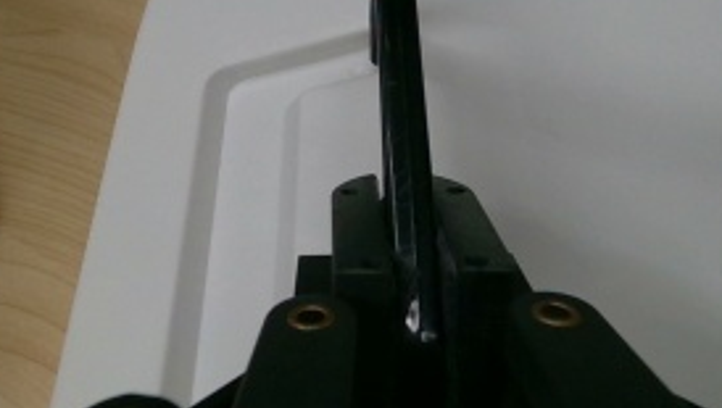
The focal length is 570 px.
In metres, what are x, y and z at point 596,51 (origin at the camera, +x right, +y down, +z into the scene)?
(0.075, -0.049, 0.182)

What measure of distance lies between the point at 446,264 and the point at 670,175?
10.6 centimetres

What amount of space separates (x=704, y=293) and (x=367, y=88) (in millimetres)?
124

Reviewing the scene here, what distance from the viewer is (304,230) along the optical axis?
0.191 meters

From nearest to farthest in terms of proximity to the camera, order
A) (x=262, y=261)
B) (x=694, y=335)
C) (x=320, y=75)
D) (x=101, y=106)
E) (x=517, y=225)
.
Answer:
1. (x=694, y=335)
2. (x=517, y=225)
3. (x=262, y=261)
4. (x=320, y=75)
5. (x=101, y=106)

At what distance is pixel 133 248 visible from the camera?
0.200 metres

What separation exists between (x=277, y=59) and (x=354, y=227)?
147mm

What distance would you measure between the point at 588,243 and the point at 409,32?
82mm

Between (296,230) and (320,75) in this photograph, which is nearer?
(296,230)

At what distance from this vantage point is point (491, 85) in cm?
18.8

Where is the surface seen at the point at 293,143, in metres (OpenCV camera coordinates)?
(-0.024, -0.022, 0.207)

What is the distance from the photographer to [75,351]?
18.8cm

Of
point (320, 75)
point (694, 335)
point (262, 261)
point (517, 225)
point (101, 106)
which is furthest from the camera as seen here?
point (101, 106)

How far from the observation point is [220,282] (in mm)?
192

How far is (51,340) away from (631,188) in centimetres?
20.1

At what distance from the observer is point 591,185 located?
165 mm

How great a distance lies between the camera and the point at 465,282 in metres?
0.075

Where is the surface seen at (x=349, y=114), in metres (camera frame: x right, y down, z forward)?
(-0.004, -0.032, 0.205)

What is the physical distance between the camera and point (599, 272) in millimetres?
148

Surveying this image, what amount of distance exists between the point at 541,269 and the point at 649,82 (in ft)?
0.224

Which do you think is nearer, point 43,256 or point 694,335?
point 694,335

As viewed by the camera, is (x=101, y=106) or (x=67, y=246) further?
(x=101, y=106)

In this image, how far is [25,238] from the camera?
231 mm
